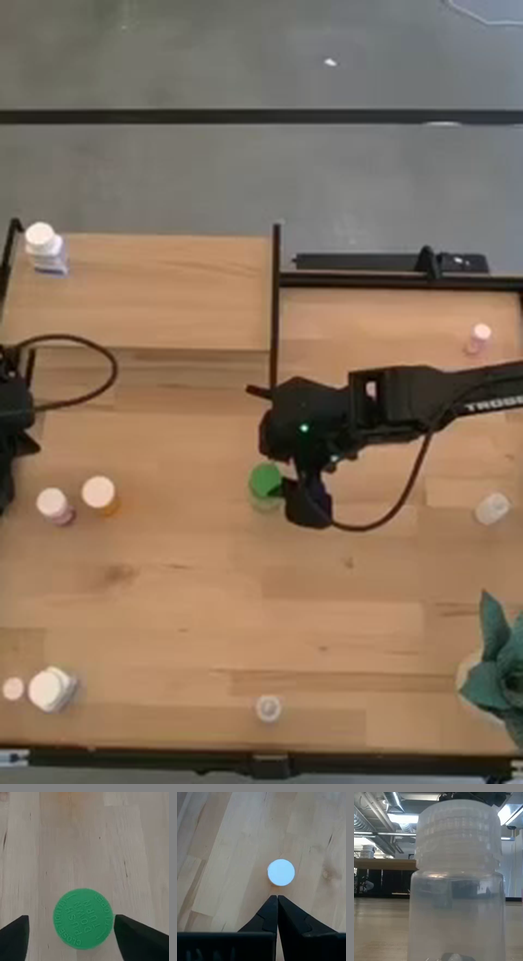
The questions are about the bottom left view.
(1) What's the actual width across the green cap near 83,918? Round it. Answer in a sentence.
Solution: In reality, the green cap near 83,918 is 4 cm wide.
